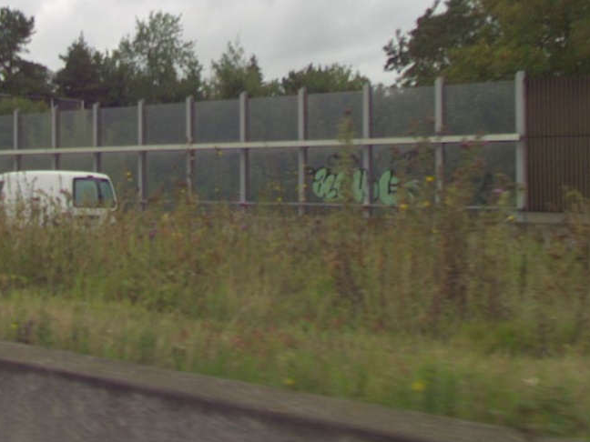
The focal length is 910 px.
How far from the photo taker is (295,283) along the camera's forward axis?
4.72m

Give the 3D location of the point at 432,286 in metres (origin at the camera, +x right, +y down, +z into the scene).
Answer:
(0.61, 0.29, 4.45)

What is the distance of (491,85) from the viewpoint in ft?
111

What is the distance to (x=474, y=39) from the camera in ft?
133

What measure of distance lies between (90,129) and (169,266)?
85.3 ft

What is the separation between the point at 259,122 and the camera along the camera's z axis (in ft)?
90.9

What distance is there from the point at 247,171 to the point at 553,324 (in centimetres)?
2417

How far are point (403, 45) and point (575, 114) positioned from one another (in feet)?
70.8

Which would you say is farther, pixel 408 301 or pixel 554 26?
pixel 554 26

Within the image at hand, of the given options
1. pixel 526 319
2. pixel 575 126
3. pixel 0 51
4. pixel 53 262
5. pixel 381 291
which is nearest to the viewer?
pixel 526 319

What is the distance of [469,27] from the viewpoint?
4458 cm

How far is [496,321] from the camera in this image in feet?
13.0

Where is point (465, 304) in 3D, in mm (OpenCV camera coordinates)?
(732, 357, 4361)

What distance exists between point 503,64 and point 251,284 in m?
28.0

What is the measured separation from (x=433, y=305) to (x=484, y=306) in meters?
0.43

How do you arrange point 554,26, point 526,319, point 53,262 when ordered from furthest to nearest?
point 554,26
point 53,262
point 526,319

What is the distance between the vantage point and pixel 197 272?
5.14 metres

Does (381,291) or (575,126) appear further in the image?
(575,126)

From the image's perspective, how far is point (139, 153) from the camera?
29.2 metres

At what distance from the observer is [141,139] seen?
2971 centimetres

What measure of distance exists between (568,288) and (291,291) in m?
1.40

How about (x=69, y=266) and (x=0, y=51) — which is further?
(x=0, y=51)

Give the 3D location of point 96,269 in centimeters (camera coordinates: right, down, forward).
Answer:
(-119, 29, 533)
